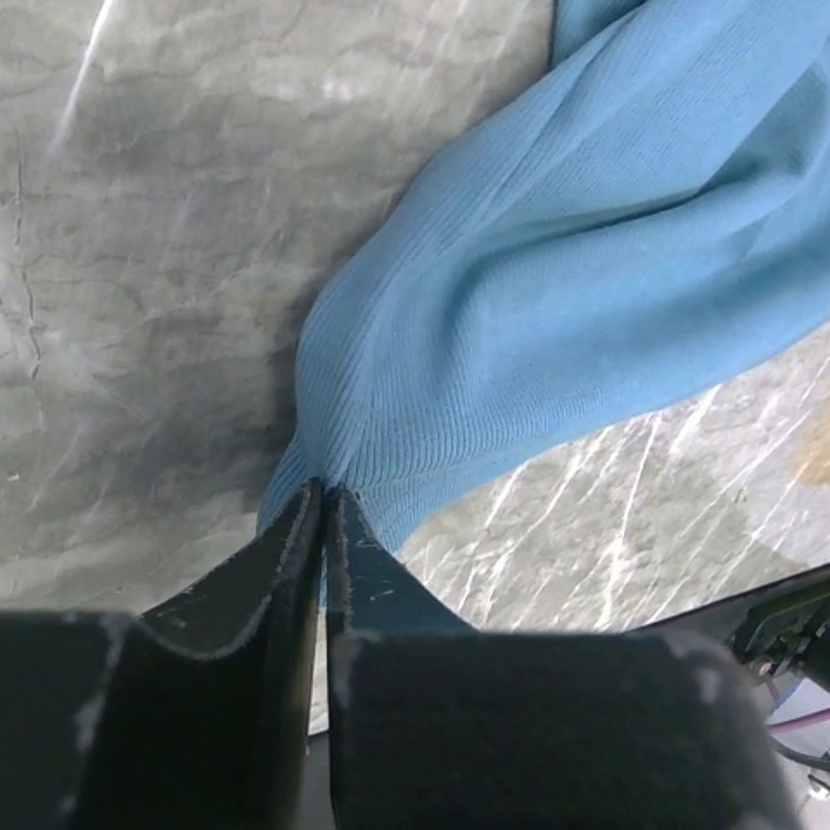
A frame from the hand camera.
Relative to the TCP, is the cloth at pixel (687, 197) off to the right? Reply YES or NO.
YES.
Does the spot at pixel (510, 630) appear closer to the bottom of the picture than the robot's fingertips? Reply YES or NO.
YES.
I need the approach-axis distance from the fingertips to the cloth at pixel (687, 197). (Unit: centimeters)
9.5
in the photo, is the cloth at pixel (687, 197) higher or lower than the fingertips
Higher.
